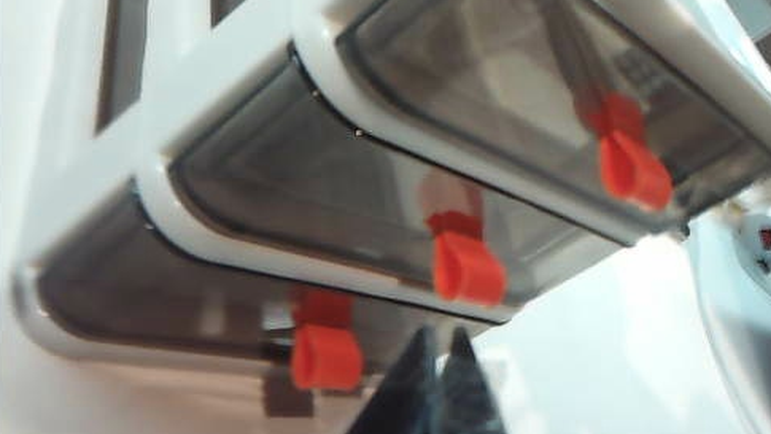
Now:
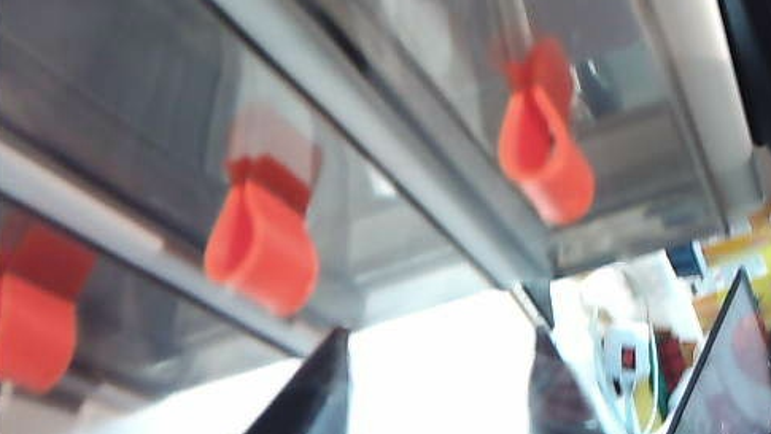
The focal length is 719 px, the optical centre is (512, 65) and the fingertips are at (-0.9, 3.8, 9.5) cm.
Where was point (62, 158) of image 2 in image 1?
[320, 248]
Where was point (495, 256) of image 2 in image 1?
[621, 229]
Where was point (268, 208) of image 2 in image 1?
[462, 245]
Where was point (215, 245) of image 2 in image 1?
[438, 279]
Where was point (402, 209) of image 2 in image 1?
[544, 216]
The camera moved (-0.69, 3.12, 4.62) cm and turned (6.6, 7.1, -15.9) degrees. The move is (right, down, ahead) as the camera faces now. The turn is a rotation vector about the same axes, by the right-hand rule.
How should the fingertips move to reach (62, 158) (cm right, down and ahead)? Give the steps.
Same point in image 1: (320, 248)
Lens distortion: small
Without the rotation = (320, 248) rotated by (-6.6, -7.1, 15.9) degrees = (154, 271)
Shift in y = 271 - 158 = 113 px
Pixels from centre = 271 - 65 = 206 px
Depth = (focal length · move down - pixels from centre · move ahead) / shift = (719 · 3.12 - 206 · 4.62) / 113 = (2243.28 - 951.72) / 113 = 1291.56 / 113 = 11.4 cm
Right of the camera = (x - centre x) · depth / focal length = (62 - 512) · 11.4 / 719 = -7.1 cm
Down from the camera = (y - centre y) · depth / focal length = (158 - 65) · 11.4 / 719 = 1.5 cm
Offset = (right, down, depth) - fingertips = (-7.1, 1.5, 11.4) - (-0.9, 3.8, 9.5) = (-6.2, -2.3, 1.9) cm
Is that point where the fingertips would close? no
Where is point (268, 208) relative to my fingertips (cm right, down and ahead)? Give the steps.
Same point in image 1: (462, 245)
Lens distortion: small
Without the rotation = (462, 245) rotated by (-6.6, -7.1, 15.9) degrees = (306, 305)
Shift in y = 305 - 208 = 97 px
Pixels from centre = 305 - 65 = 240 px
Depth = (focal length · move down - pixels from centre · move ahead) / shift = (719 · 3.12 - 240 · 4.62) / 97 = (2243.28 - 1108.8) / 97 = 1134.48 / 97 = 11.7 cm
Right of the camera = (x - centre x) · depth / focal length = (268 - 512) · 11.7 / 719 = -4.0 cm
Down from the camera = (y - centre y) · depth / focal length = (208 - 65) · 11.7 / 719 = 2.3 cm
Offset = (right, down, depth) - fingertips = (-4.0, 2.3, 11.7) - (-0.9, 3.8, 9.5) = (-3.1, -1.5, 2.2) cm
Is that point where the fingertips would close? no
